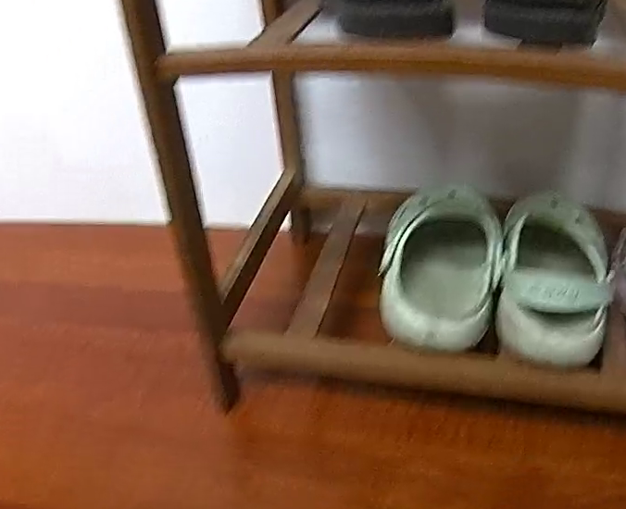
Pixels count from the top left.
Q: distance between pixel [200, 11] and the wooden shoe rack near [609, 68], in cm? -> 37.8cm
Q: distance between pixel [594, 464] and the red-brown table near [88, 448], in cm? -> 34.7cm
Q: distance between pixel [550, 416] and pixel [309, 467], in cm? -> 17.0cm
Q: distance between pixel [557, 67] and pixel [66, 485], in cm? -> 39.0cm
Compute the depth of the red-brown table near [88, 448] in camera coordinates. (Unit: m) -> 0.453m
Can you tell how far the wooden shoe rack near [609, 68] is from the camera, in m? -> 0.291m
